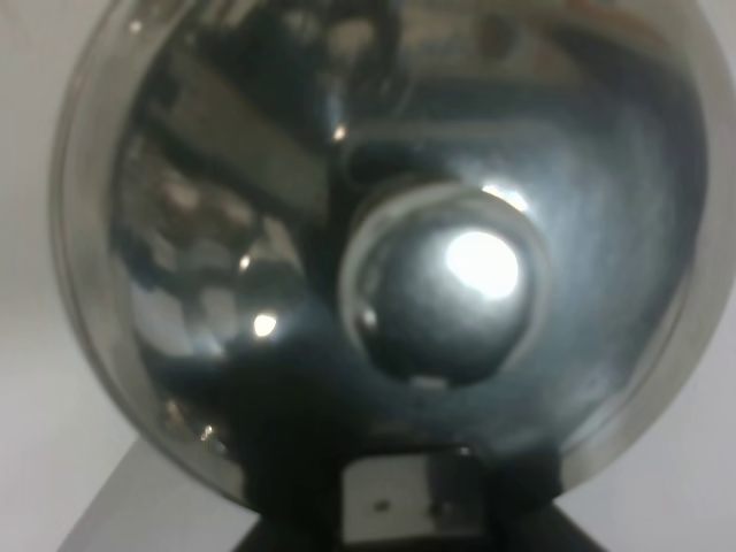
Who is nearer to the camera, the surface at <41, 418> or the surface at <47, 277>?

The surface at <47, 277>.

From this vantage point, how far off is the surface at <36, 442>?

About 0.311m.

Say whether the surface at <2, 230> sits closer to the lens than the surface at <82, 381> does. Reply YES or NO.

YES.

